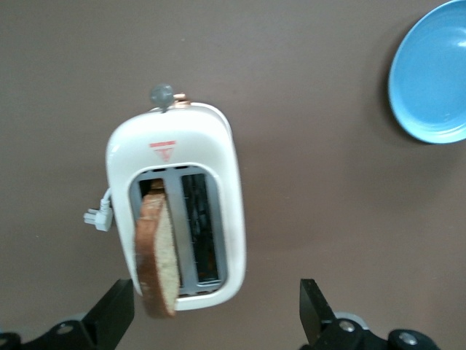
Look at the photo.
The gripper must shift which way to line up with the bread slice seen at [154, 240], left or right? Pretty sure it's left.
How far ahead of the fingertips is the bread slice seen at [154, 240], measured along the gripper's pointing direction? Looks like 6.2 centimeters.
